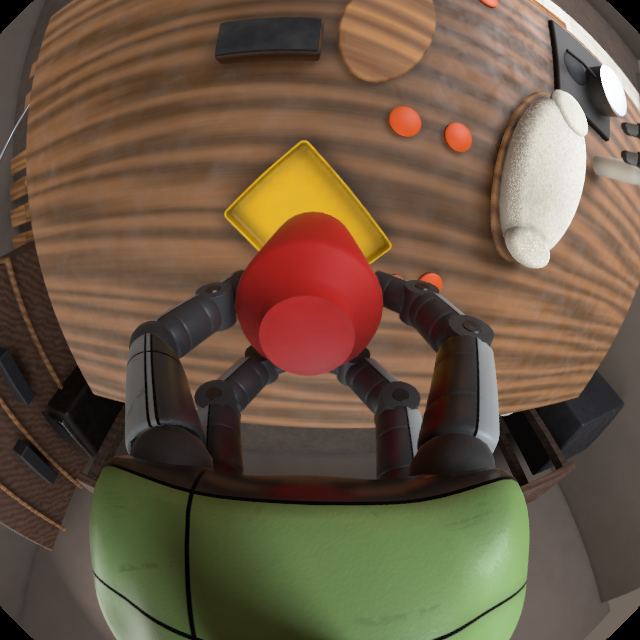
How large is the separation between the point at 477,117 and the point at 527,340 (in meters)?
0.46

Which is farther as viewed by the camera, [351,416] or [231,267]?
[351,416]

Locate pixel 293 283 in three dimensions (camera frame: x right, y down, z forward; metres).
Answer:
(-0.009, -0.012, 0.084)

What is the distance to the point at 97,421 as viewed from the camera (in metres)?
1.02

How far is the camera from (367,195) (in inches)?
12.13

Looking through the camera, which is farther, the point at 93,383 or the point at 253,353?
the point at 93,383

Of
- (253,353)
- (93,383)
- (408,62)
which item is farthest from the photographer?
(93,383)

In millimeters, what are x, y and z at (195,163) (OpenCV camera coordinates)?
(-166, -208, 273)

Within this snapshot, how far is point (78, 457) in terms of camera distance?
932mm

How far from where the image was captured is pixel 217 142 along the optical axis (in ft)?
0.86

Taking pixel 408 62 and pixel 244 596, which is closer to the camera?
pixel 244 596

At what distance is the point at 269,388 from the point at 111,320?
35.0 cm

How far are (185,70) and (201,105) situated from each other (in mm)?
70

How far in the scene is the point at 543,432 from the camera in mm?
1063

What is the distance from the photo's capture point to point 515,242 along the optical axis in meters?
0.28

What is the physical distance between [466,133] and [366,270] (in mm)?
337

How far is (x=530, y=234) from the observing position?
0.27m

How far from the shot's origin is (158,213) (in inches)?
11.95

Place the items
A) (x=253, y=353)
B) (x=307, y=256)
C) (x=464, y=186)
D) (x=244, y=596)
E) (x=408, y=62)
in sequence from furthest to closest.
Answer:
(x=464, y=186) > (x=408, y=62) > (x=253, y=353) > (x=307, y=256) > (x=244, y=596)

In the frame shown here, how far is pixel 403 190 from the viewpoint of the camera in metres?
0.30

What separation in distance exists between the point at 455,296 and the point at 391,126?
280mm

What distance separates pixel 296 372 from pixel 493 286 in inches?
16.94

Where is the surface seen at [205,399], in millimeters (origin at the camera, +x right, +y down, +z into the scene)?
(-47, 33, 96)
